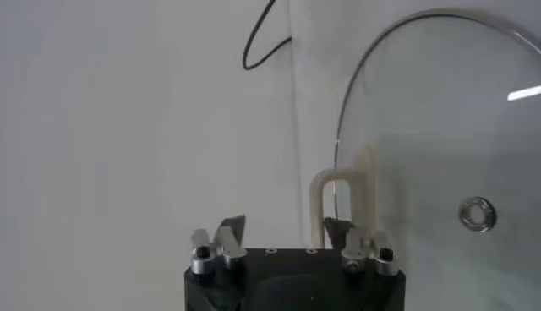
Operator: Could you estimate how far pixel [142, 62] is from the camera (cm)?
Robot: I'd estimate 56.5 centimeters.
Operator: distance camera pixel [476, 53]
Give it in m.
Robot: The depth is 0.137 meters.
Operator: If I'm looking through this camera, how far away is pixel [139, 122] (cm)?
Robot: Its depth is about 56.9 centimeters.
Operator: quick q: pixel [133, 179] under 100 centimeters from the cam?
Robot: Yes.
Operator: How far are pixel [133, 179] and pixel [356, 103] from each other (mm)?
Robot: Roughly 483 millimeters in a straight line.
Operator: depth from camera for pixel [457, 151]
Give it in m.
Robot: Somewhere near 0.153 meters.
